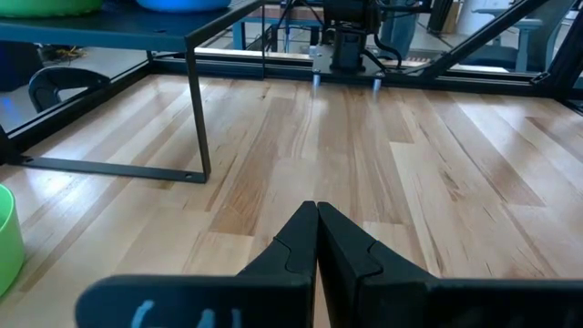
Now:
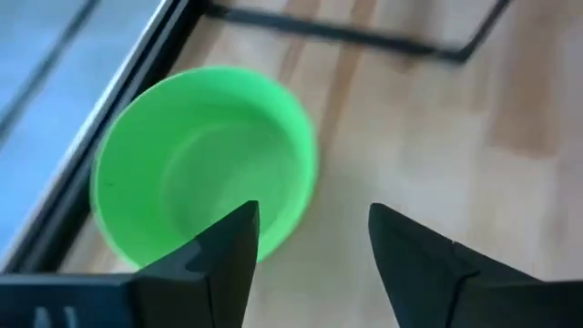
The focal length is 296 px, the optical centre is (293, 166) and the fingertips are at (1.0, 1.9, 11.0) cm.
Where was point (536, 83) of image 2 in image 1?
[254, 192]
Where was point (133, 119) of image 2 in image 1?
out of view
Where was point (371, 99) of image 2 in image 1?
[125, 208]
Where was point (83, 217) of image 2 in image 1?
out of view
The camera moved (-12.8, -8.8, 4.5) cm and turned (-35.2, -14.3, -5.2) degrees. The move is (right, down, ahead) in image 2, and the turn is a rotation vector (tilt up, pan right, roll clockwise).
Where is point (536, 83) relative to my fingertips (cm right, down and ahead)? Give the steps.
Match in image 1: (254, 192)
Lens distortion: small
Corrected for the turn = (254, 192) rotated by (35.2, 14.3, 5.2) degrees = (337, -8)
Disparity in x = 337 - 536 = -199 px
Pixels from centre = 337 - 293 = 44 px
Depth = (focal length * move right - pixels from centre * move ahead) / disparity = (296 * (-12.8) - 44 * 4.5) / (-199) = (-3788.8 - 198) / (-199) = -3986.8 / (-199) = 20.0 cm
Right of the camera: about 16.7 cm
Down from the camera: about -5.8 cm
Offset = (right, down, depth) - fingertips = (16.7, -5.8, 20.0) - (1.0, 1.9, 11.0) = (15.7, -7.7, 9.0) cm
Would closing now pinch that exact spot? no
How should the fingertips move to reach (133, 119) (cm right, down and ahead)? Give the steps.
Match in image 1: out of view, so can't triangulate
Depth by eye: about 16.5 cm
Right of the camera = (x - centre x) * depth / focal length = (133 - 293) * 16.5 / 296 = -8.9 cm
Down from the camera = (y - centre y) * depth / focal length = (119 - 166) * 16.5 / 296 = -2.6 cm
Offset = (right, down, depth) - fingertips = (-8.9, -2.6, 16.5) - (1.0, 1.9, 11.0) = (-9.9, -4.5, 5.5) cm
Would closing now pinch that exact spot? no
